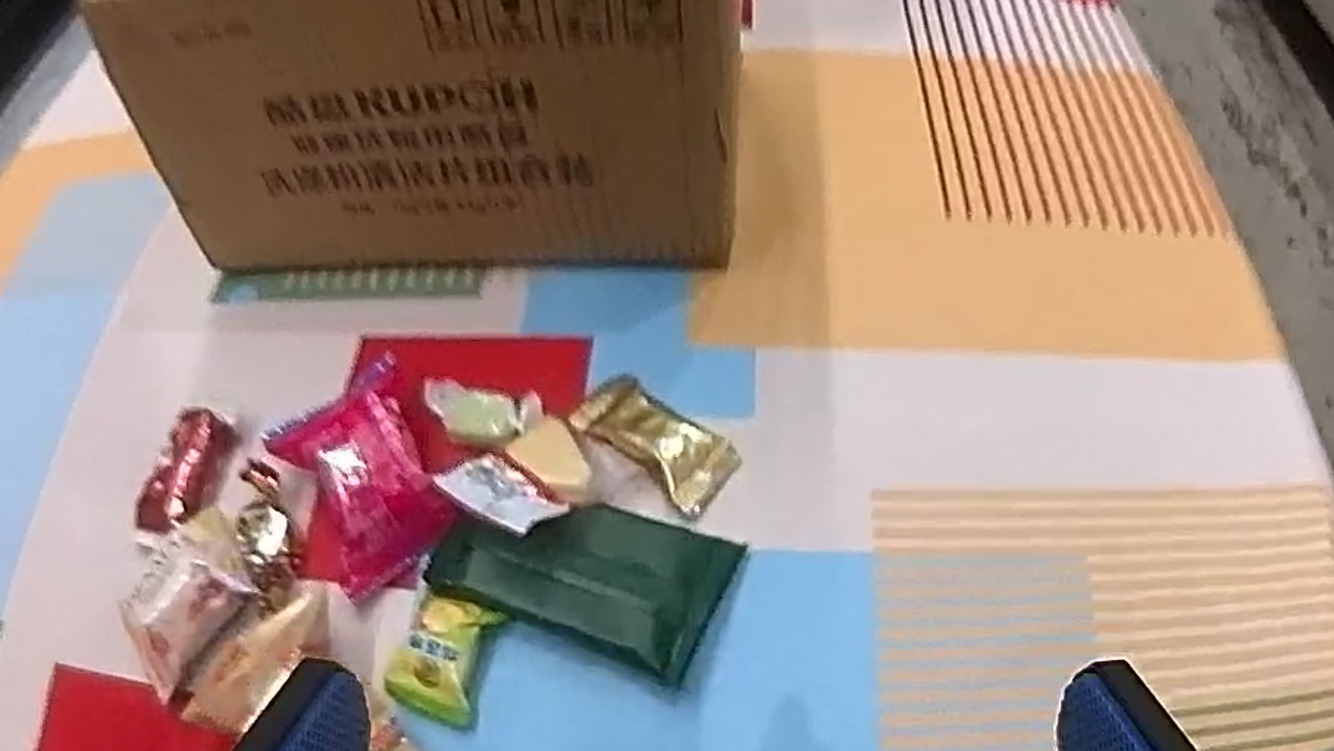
### Along the camera axes (x right, y forward, z up), how far is the green packet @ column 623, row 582 from the camera in each direction? Give signed values in centimeters.
[-2.8, 27.4, -5.5]

